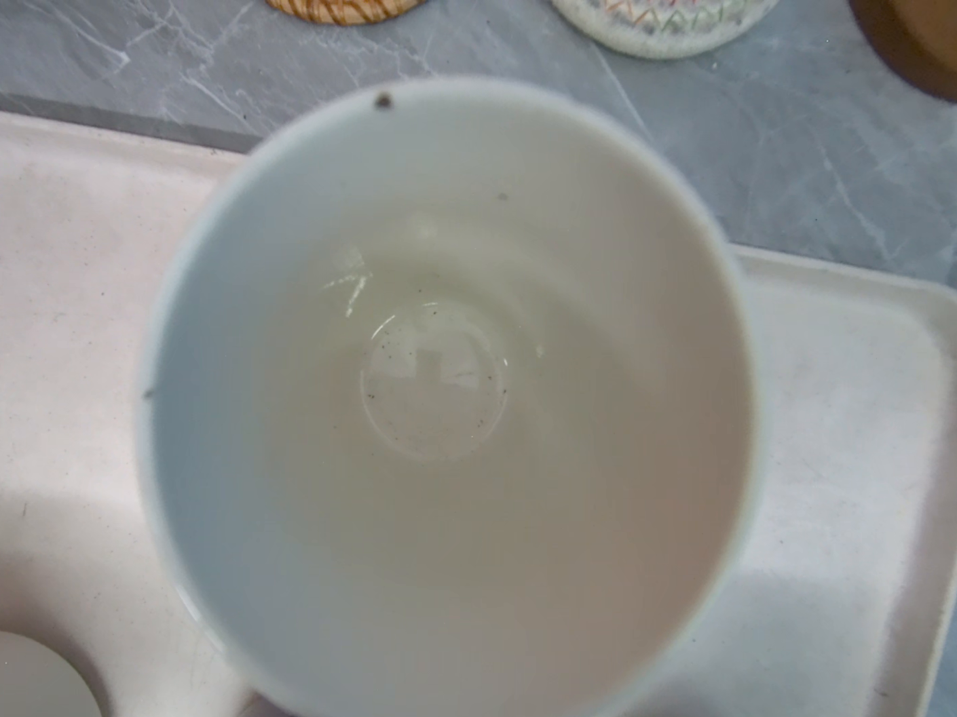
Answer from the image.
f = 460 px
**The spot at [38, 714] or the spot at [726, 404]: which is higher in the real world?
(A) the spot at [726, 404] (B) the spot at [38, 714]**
(A) the spot at [726, 404]

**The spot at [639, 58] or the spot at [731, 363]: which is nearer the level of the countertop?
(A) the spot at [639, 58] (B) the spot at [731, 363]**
(A) the spot at [639, 58]

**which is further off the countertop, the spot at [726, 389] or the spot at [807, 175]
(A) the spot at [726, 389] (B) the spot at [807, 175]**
(A) the spot at [726, 389]

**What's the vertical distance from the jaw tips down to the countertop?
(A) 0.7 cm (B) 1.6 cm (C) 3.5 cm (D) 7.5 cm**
(D) 7.5 cm

